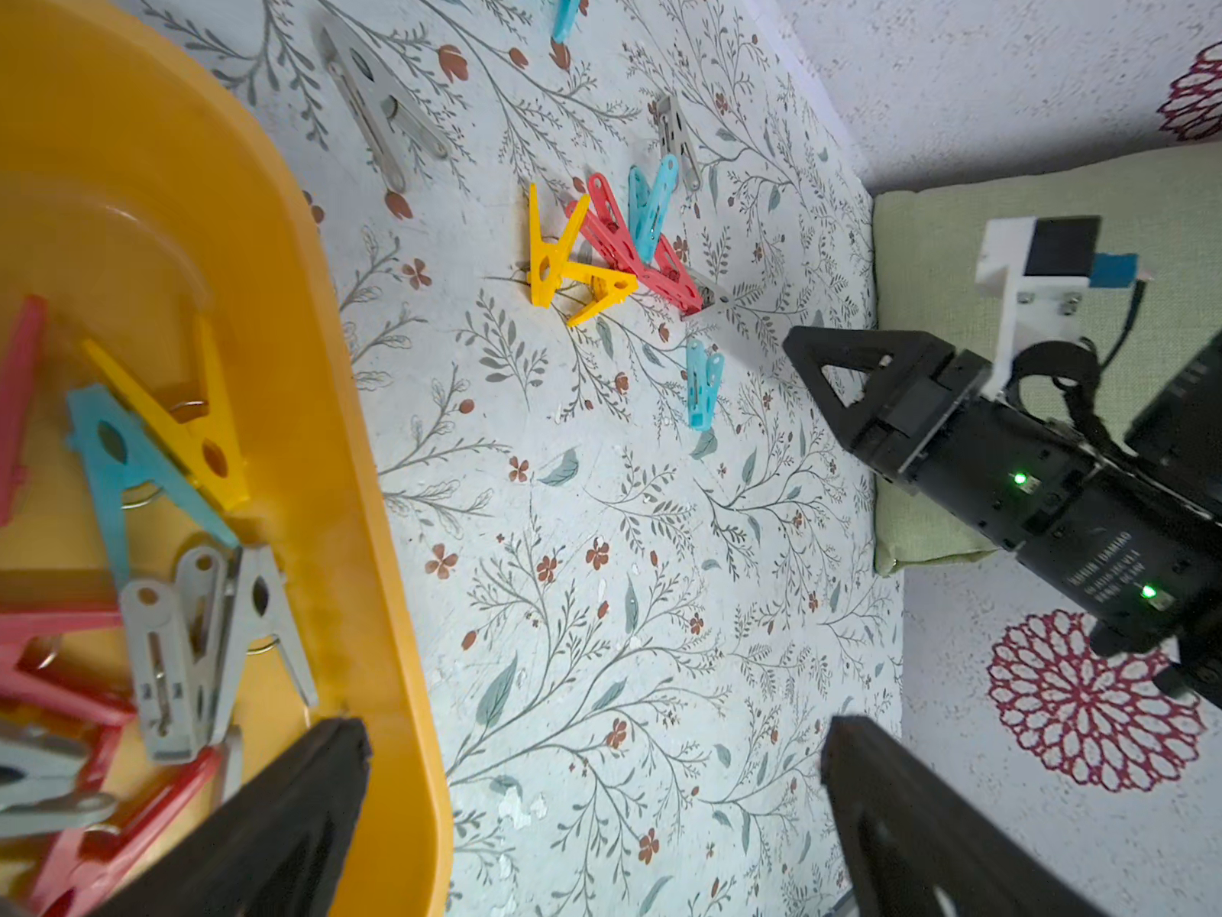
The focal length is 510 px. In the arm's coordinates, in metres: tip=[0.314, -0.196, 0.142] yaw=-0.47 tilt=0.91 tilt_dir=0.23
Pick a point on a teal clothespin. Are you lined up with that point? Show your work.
Teal clothespin: at (111, 444)
Where the gripper would land if lowered straight down: (428, 655)
Gap right in the picture ≈ -0.068 m
Gap up in the picture ≈ 0.057 m
Picture right, in the arm's axes = (cos(yaw), sin(yaw)) = (cos(-0.47), sin(-0.47)) = (0.892, -0.453)
Picture up, in the arm's axes = (-sin(yaw), cos(yaw)) = (0.453, 0.892)
Move = gap right · picture right + gap up · picture up = -0.068 · (0.892, -0.453) + 0.057 · (0.453, 0.892) = (-0.035, 0.082) m
Target = tip + move = (0.314, -0.196) + (-0.035, 0.082) = (0.279, -0.114) m
Length of the move = √((-0.035)² + 0.082²) = 0.089 m
Lined up (within 0.02 m)? 0.089 ≥ 0.02, so no
